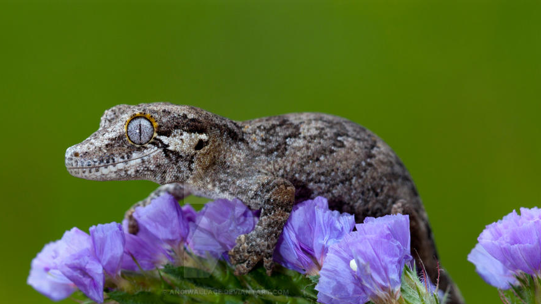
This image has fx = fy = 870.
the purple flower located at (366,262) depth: 0.10 metres
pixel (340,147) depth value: 0.12 metres
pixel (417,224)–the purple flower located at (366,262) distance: 0.03 metres
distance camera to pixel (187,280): 0.10 metres
